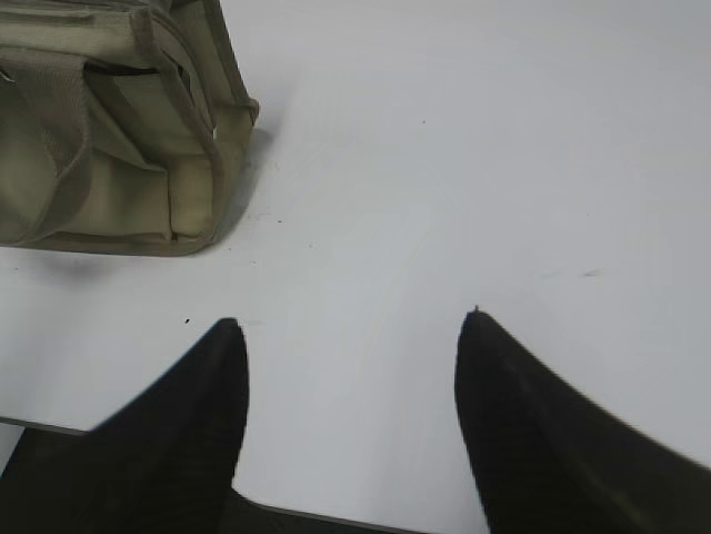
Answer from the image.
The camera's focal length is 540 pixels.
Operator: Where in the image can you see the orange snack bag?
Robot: This photo doesn't show any orange snack bag.
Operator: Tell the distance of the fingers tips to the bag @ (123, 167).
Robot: My estimate: 32.7 cm.
